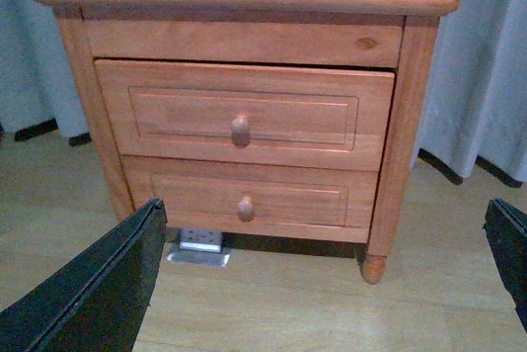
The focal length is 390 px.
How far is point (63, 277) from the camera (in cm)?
7.0
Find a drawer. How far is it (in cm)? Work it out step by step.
Position in the image: (241, 115)
Opposite edges: (106, 107), (386, 122)
Span in the image = √((386 − 106)² + (122 − 107)²) = 280 px
Actual span ≈ 37.0 cm
Depth = focal length × actual span ÷ span in the image = 390 × 37.0 ÷ 280 = 51.5 cm
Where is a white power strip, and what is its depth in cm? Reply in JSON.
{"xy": [201, 244], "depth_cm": 72.1}
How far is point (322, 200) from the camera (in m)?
0.576
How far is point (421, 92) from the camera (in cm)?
47.5
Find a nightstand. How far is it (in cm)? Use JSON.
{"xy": [410, 81], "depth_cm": 46.7}
